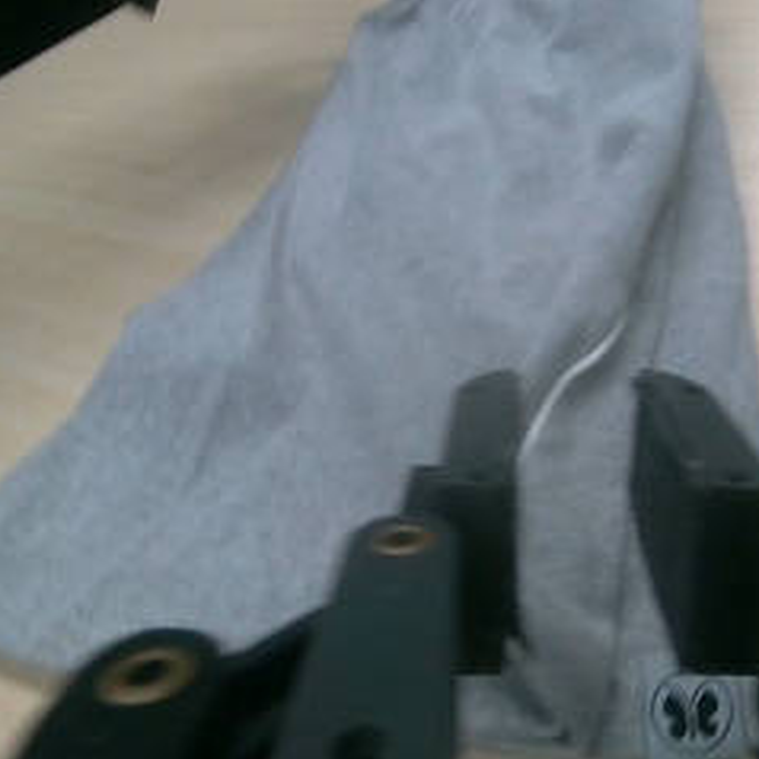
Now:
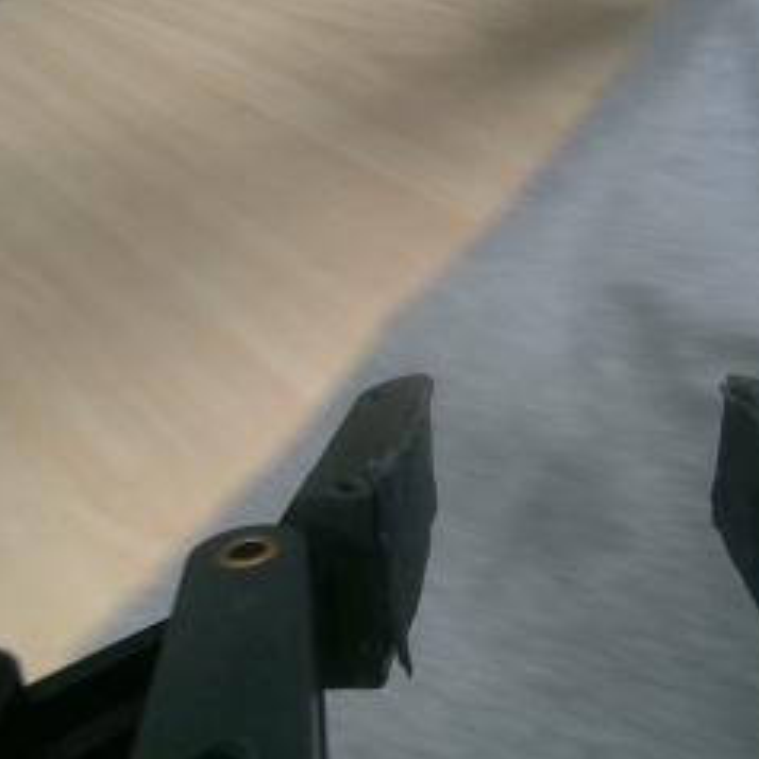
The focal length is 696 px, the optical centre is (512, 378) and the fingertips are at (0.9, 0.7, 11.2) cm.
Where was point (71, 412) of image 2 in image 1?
out of view
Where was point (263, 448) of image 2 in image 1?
[39, 436]
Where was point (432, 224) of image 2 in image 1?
[159, 264]
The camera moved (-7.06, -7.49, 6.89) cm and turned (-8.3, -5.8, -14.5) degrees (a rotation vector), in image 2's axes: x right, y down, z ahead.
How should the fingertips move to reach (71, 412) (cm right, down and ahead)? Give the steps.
Match in image 1: out of view, so can't triangulate
Estimated depth ≈ 21.0 cm
Right of the camera = (x − centre x) × depth / focal length = (71 − 512) × 21.0 / 696 = -13.3 cm
Down from the camera = (y − centre y) × depth / focal length = (412 − 378) × 21.0 / 696 = 1.0 cm
Offset = (right, down, depth) − fingertips = (-13.3, 1.0, 21.0) − (0.9, 0.7, 11.2) = (-14.2, 0.3, 9.8) cm
Would closing now pinch that exact spot? no
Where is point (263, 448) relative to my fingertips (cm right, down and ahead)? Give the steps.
Match in image 1: (39, 436)
Lens distortion: small
With the camera's turn undone = (39, 436) rotated by (8.3, 5.8, 14.5) degrees = (144, 230)
Parallax in y = 230 − 448 = -218 px
Pixels from centre = 230 − 378 = -148 px
Depth = (focal length × move down − pixels from centre × move ahead) / parallax = (696 × (-7.49) − (-148) × 6.89) / (-218) = (-5213.04 − (-1019.72)) / (-218) = -4193.32 / (-218) = 19.2 cm
Right of the camera = (x − centre x) × depth / focal length = (263 − 512) × 19.2 / 696 = -6.9 cm
Down from the camera = (y − centre y) × depth / focal length = (448 − 378) × 19.2 / 696 = 1.9 cm
Offset = (right, down, depth) − fingertips = (-6.9, 1.9, 19.2) − (0.9, 0.7, 11.2) = (-7.8, 1.2, 8.0) cm
Would closing now pinch that exact spot? no
